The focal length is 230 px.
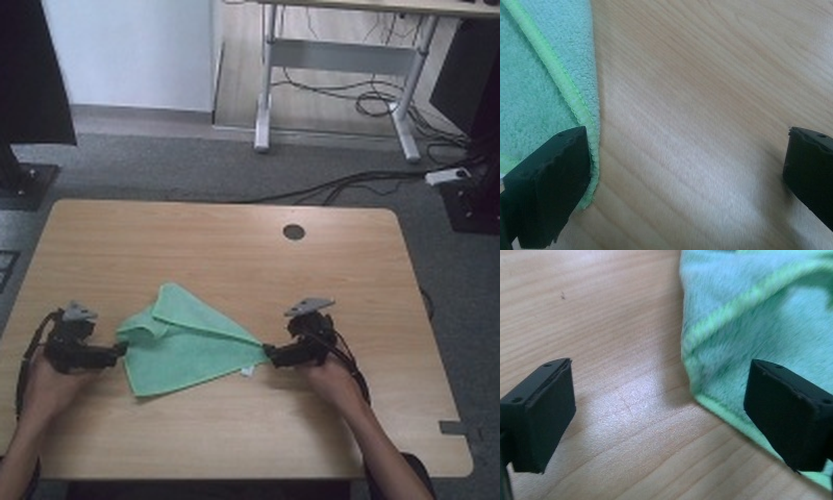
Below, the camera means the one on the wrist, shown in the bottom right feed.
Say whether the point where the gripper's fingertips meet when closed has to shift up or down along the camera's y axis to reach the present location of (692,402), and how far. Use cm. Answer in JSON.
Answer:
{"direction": "down", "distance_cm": 1.9}

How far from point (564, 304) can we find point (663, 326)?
61 millimetres

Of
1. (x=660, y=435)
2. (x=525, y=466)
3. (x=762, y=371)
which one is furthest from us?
(x=660, y=435)

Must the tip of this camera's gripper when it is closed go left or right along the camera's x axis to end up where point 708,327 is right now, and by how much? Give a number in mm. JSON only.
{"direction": "right", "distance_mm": 24}

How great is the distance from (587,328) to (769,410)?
0.10 meters

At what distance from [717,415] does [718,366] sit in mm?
26

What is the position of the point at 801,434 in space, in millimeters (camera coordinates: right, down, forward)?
(41, 18, 72)

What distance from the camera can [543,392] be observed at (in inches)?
2.61

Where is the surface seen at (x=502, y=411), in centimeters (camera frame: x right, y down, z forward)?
(-4.5, 1.0, 5.8)

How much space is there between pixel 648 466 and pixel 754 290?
9.5 cm

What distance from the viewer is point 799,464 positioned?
0.239ft

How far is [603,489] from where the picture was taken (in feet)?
0.32

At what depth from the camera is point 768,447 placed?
0.12 meters

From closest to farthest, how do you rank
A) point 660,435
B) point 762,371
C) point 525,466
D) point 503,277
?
point 525,466 → point 762,371 → point 660,435 → point 503,277

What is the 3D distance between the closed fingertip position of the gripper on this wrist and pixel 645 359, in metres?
0.02

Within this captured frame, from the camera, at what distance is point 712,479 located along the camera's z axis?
0.348 ft

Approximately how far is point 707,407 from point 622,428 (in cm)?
4.4

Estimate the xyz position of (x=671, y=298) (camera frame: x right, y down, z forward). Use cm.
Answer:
(0.3, -4.9, 14.7)

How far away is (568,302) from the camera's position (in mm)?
132

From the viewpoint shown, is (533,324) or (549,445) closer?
(549,445)

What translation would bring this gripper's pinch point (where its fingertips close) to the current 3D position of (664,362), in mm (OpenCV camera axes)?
(4, -2, 19)

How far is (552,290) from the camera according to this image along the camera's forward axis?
0.13 meters

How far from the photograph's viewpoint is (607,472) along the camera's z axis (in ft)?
0.33

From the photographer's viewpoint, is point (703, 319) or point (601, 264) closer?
point (703, 319)

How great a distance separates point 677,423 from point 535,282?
12.2 centimetres

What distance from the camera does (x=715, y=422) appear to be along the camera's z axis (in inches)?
4.63
